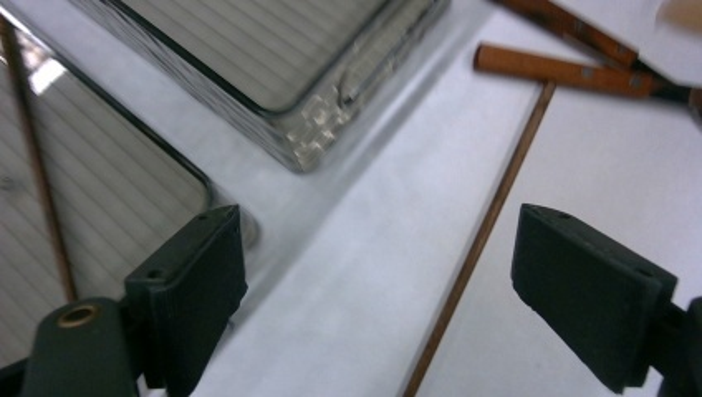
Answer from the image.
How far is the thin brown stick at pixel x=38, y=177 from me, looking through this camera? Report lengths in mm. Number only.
198
